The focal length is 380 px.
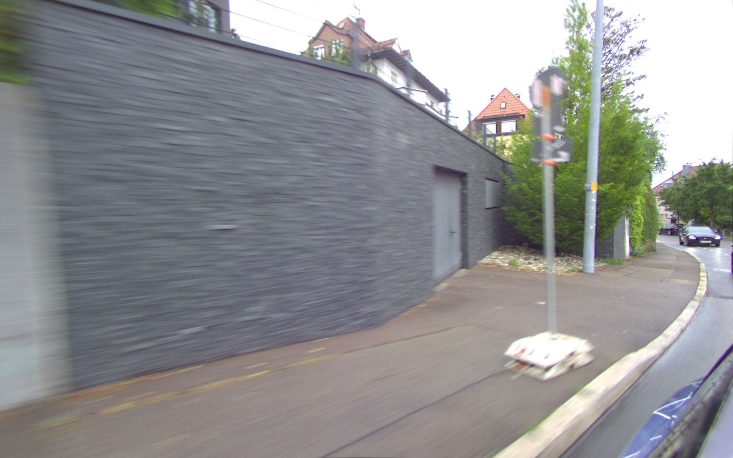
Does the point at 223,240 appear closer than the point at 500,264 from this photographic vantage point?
Yes

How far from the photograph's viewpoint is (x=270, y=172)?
148 inches

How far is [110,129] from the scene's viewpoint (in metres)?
2.91

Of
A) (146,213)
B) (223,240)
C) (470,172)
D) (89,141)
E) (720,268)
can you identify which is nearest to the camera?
(89,141)

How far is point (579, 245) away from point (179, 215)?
40.5ft

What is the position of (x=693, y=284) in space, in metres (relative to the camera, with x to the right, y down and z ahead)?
(7.96, 1.39, 9.10)

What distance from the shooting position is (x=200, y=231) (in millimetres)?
3366

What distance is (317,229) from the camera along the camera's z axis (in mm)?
4138

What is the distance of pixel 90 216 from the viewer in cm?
287

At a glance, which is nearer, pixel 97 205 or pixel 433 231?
pixel 97 205

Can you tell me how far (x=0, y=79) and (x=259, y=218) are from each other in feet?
6.77

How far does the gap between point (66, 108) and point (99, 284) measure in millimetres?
1258

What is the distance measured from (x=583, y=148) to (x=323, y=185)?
10714mm

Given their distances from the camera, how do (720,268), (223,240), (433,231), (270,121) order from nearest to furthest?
1. (223,240)
2. (270,121)
3. (433,231)
4. (720,268)

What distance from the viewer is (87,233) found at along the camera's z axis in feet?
9.31

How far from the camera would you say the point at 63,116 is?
2707 mm

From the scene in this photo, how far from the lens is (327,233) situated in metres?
4.19

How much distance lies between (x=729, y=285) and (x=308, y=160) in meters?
11.4

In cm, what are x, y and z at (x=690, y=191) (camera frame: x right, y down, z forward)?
(4039, -391, 4661)

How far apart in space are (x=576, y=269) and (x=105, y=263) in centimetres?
1072

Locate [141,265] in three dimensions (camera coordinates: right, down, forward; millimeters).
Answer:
(-1778, 320, 3063)

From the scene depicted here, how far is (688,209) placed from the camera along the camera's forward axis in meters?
52.8

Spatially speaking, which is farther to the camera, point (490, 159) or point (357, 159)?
point (490, 159)
